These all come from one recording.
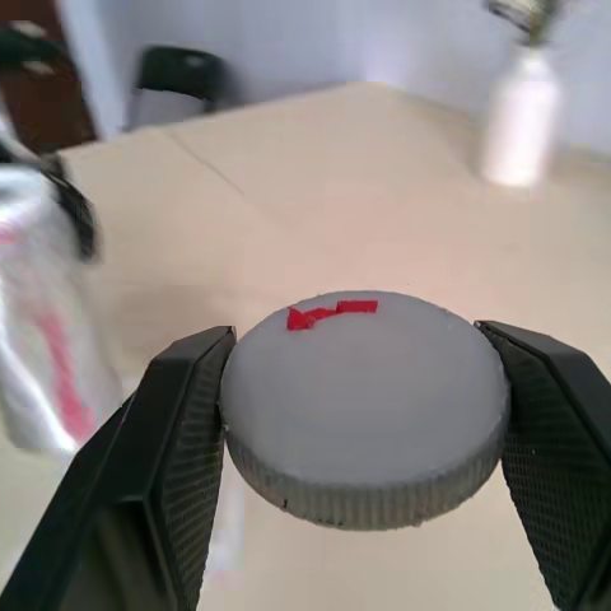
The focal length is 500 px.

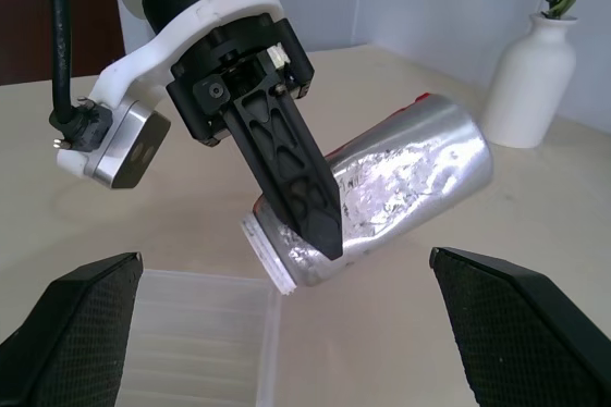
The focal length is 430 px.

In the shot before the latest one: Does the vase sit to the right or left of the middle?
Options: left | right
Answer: right
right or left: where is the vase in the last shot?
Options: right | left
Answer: right
